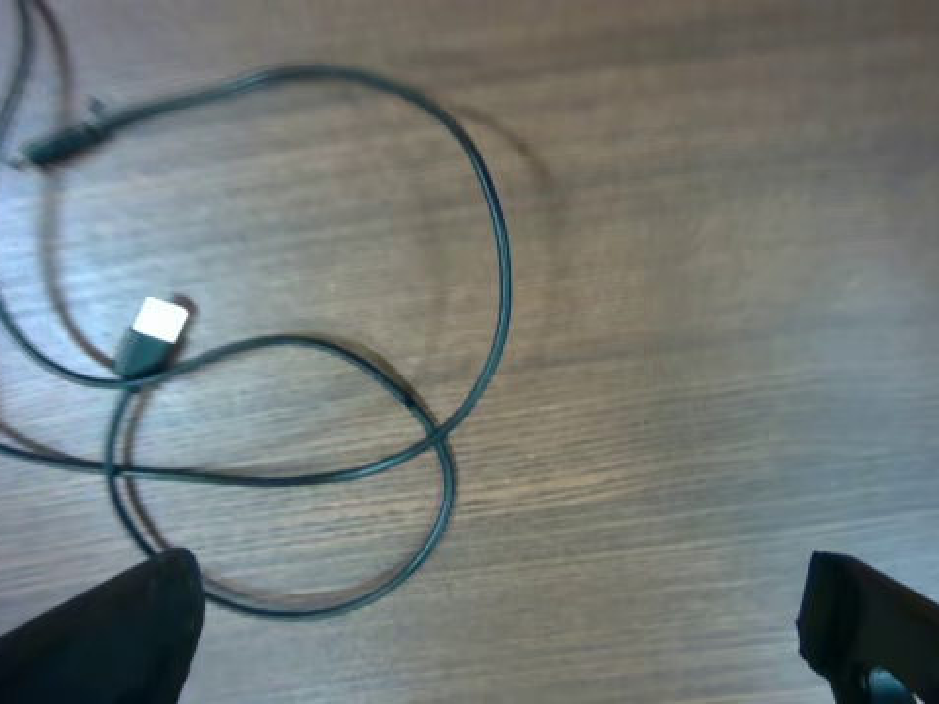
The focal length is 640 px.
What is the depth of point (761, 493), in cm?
23.5
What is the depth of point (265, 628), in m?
0.236
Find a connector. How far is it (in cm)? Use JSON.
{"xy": [151, 341], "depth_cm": 22.4}
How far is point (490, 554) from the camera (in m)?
0.235
